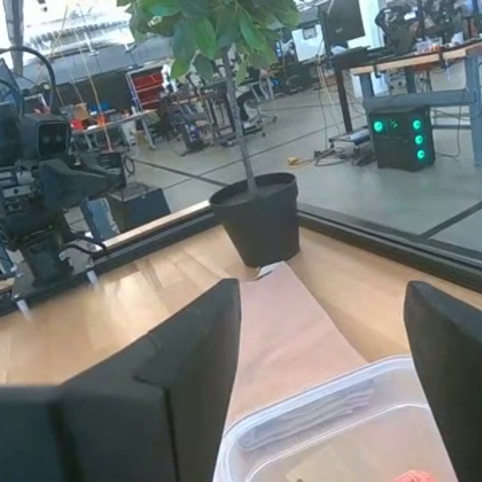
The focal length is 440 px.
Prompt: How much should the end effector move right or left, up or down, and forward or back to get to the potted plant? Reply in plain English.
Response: From the current fingertip position, the potted plant is reached by moving 3.1 in left, 4.0 in up and 14.9 in forward.

